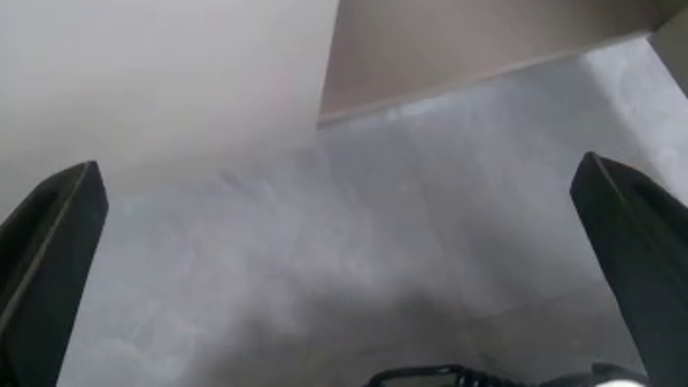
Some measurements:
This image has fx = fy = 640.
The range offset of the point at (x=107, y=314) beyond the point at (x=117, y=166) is 6.8 inches.
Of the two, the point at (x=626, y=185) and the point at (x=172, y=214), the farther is the point at (x=172, y=214).
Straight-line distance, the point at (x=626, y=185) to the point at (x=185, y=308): 24.9 inches.
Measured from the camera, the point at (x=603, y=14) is 26.2 inches away.
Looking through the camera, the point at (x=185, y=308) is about 27.4 inches away.
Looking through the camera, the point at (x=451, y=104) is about 30.7 inches away.
